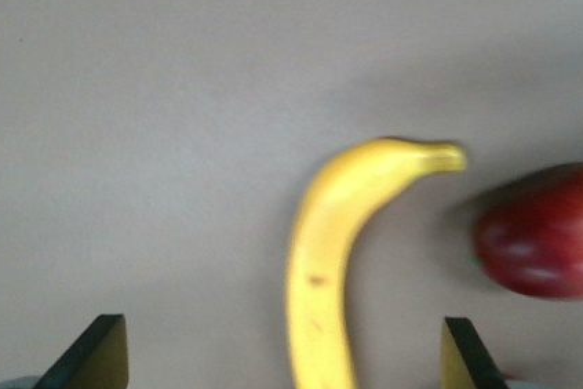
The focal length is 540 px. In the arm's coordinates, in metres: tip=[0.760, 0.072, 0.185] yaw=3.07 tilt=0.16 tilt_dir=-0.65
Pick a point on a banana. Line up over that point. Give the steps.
Banana: at (332, 287)
Where the gripper would land: (333, 251)
Error right in the image ≈ 0.000 m
Error up in the image ≈ -0.021 m
Image right, in the arm's axes = (cos(yaw), sin(yaw)) = (cos(3.07), sin(3.07)) = (-0.997, 0.072)
Image up, in the arm's axes = (-sin(yaw), cos(yaw)) = (-0.072, -0.997)
Move = error right * image right + error up * image up = 0.000 * (-0.997, 0.072) + (-0.021) * (-0.072, -0.997) = (0.002, 0.021) m
New position = tip + move = (0.760, 0.072) + (0.002, 0.021) = (0.762, 0.093) m
Length of the move = sqrt(0.002^2 + 0.021^2) = 0.021 m
Lined up to begin with (within 0.02 m)? 0.021 >= 0.02, so no
